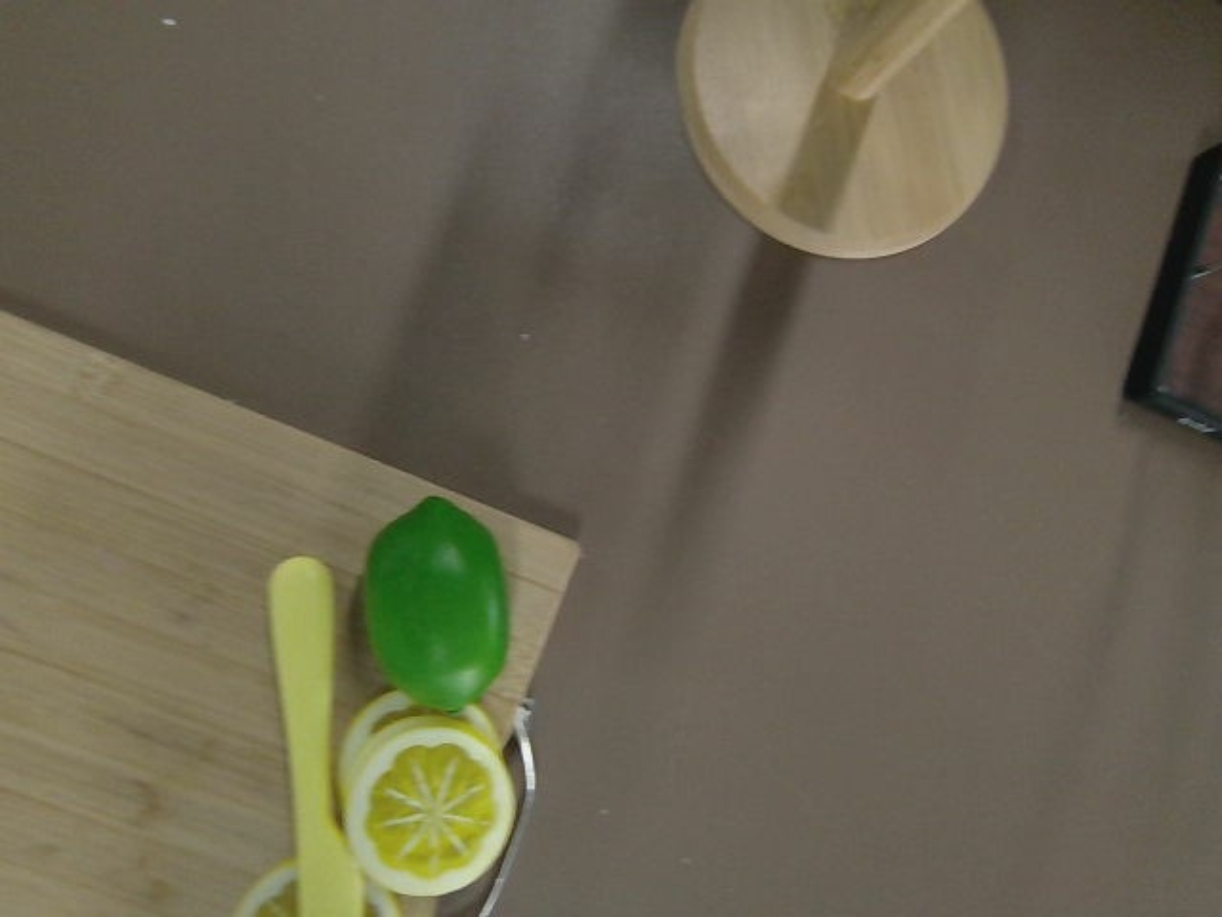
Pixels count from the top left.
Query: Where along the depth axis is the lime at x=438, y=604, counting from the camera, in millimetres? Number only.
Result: 292
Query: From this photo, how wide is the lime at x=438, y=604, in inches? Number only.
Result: 1.9
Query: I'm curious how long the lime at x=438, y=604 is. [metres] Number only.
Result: 0.071
